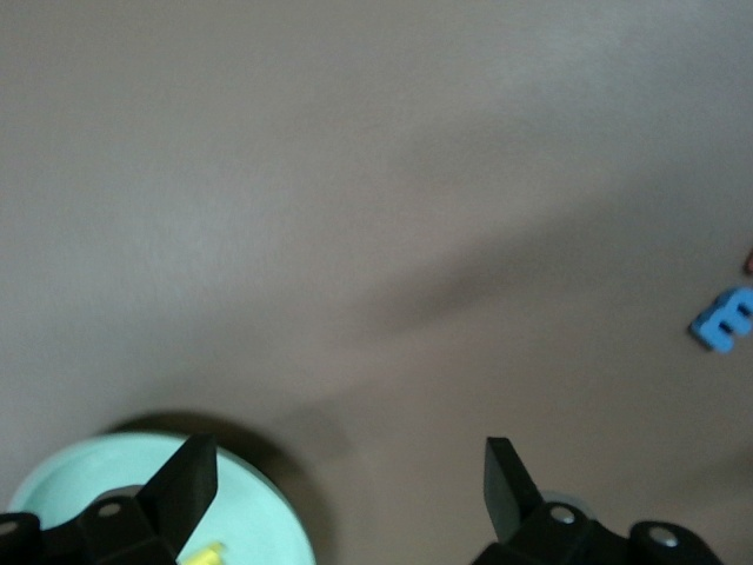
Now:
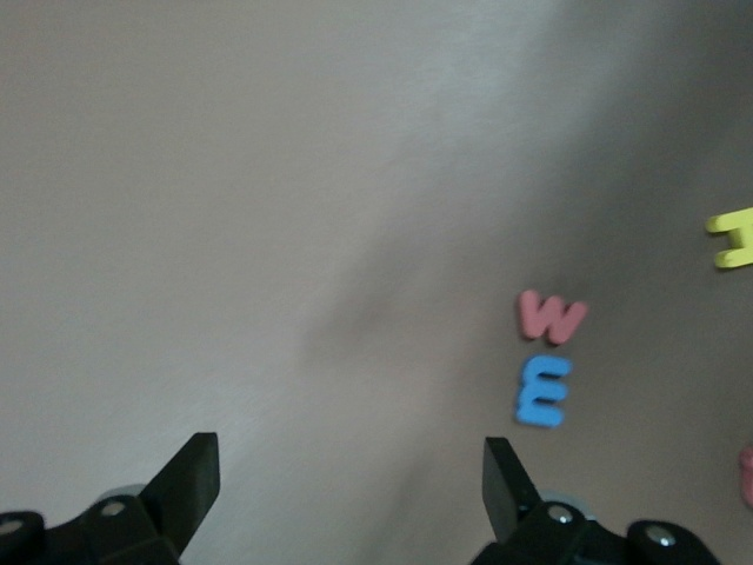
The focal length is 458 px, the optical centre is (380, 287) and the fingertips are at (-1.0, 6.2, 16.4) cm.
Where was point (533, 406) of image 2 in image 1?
[718, 327]
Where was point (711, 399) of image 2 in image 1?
out of view
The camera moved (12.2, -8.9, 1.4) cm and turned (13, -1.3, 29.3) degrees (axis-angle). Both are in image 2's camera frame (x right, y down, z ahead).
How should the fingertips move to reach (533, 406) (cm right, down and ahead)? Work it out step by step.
Same point in image 1: (718, 327)
Lens distortion: small
Without the rotation = (718, 327) rotated by (-13, 1.3, -29.3) degrees = (737, 251)
Parallax in x = 737 - 533 = 204 px
Pixels from centre = 737 - 380 = 357 px
Depth = (focal length * move right - pixels from centre * move ahead) / parallax = (458 * 12.2 - 357 * 1.4) / 204 = (5587.6 - 499.8) / 204 = 5087.8 / 204 = 24.9 cm
Right of the camera = (x - centre x) * depth / focal length = (533 - 380) * 24.9 / 458 = 8.3 cm
Down from the camera = (y - centre y) * depth / focal length = (406 - 287) * 24.9 / 458 = 6.5 cm
From the fingertips = (right, down, depth) - fingertips = (8.3, 6.5, 24.9) - (-1.0, 6.2, 16.4) = (9.3, 0.3, 8.5) cm
Is that point where the fingertips would close? no
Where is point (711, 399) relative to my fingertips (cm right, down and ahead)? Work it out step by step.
Same point in image 1: out of view, so can't triangulate
Depth: about 25.2 cm
Right of the camera: about 18.5 cm
Down from the camera: about 6.2 cm
From the fingertips = (right, down, depth) - fingertips = (18.5, 6.2, 25.2) - (-1.0, 6.2, 16.4) = (19.5, 0.0, 8.8) cm
Is that point where the fingertips would close? no
